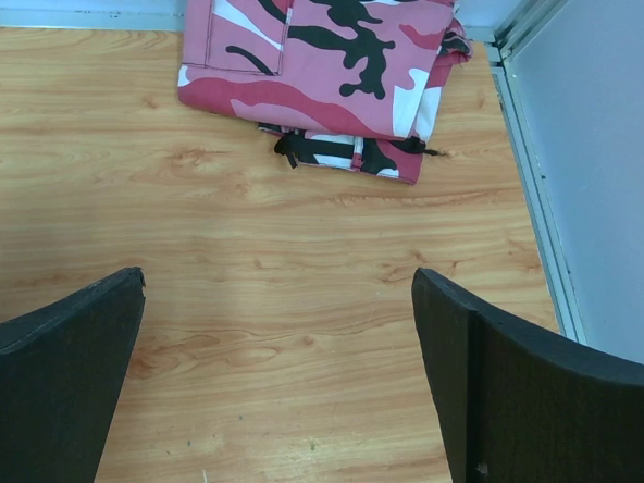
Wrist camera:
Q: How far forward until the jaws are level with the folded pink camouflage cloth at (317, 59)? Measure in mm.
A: Still 313 millimeters.
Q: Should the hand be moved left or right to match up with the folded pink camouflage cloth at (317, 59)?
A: I'm going with right.
